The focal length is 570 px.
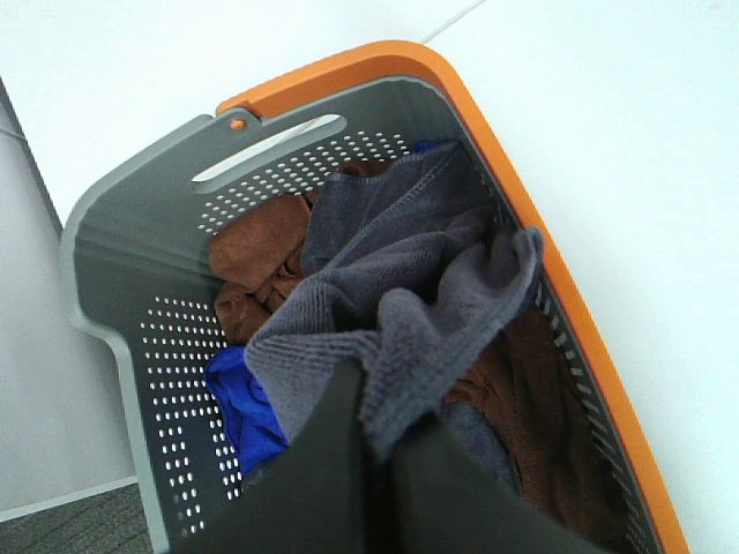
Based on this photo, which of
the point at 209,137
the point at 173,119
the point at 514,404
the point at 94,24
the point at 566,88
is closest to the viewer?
the point at 209,137

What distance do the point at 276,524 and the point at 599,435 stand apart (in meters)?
0.326

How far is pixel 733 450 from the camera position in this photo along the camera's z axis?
1.301 ft

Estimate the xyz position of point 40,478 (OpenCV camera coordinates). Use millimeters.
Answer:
(-246, 171, 434)

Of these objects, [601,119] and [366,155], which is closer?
[366,155]

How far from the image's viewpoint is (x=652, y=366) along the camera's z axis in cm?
42.0

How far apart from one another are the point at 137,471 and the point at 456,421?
0.722 ft

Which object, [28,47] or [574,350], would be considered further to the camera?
[28,47]

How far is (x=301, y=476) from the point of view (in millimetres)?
75

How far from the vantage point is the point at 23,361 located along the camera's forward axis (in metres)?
0.466

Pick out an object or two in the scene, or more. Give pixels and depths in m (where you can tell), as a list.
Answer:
- blue cloth [241, 403]: 0.426 m
- dark grey-navy terry towel [393, 278]

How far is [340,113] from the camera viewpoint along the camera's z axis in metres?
0.358

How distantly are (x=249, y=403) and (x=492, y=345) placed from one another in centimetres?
18.4

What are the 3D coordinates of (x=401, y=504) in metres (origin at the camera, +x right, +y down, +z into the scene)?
(0.004, 0.031, 0.071)

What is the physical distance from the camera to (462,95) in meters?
0.292

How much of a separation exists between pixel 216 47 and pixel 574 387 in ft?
1.511

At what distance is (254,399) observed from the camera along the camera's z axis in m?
0.428

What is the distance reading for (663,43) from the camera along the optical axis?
460 millimetres
